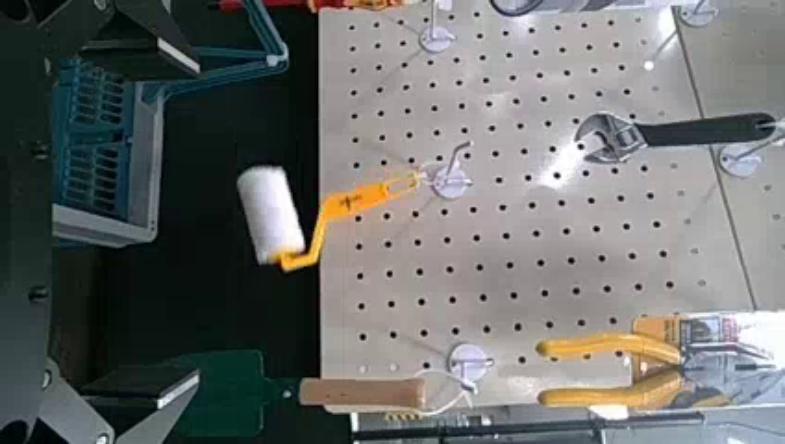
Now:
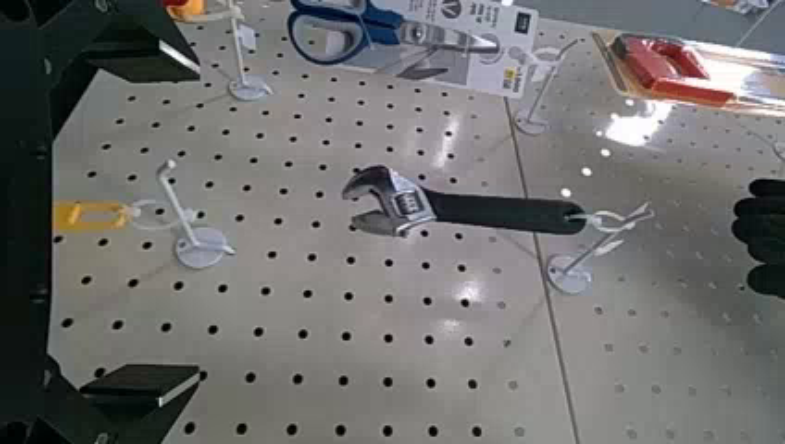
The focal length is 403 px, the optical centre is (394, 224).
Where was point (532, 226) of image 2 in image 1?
[727, 138]
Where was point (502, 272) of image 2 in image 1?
[678, 167]
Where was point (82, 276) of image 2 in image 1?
[383, 213]
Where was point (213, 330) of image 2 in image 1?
[477, 238]
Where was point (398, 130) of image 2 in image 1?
[571, 52]
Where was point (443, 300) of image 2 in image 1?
[633, 196]
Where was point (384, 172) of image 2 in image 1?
[607, 119]
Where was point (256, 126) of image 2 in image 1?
[453, 74]
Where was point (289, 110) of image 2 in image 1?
[474, 52]
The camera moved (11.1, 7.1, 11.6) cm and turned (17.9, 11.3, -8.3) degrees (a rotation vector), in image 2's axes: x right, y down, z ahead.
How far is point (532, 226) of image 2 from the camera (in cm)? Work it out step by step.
Same point in image 1: (727, 138)
Lens distortion: small
Corrected for the turn = (727, 138) rotated by (-17.9, -11.3, 8.3) degrees = (610, 306)
Disparity in y = 306 - 226 = 80 px
Pixels from centre = 306 - 224 = 82 px
Depth = (focal length * move down - pixels from centre * move ahead) / disparity = (403 * 7.1 - 82 * 11.6) / 80 = (2861.3 - 951.2) / 80 = 1910.1 / 80 = 23.9 cm
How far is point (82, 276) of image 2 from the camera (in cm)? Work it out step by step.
Same point in image 1: (383, 213)
Lens distortion: small
Corrected for the turn = (383, 213) rotated by (-17.9, -11.3, 8.3) degrees = (292, 336)
Disparity in x = 292 - 82 = 210 px
Pixels from centre = 292 - 394 = -102 px
Depth = (focal length * move right - pixels from centre * move ahead) / disparity = (403 * 11.1 - (-102) * 11.6) / 210 = (4473.3 - (-1183.2)) / 210 = 5656.5 / 210 = 26.9 cm
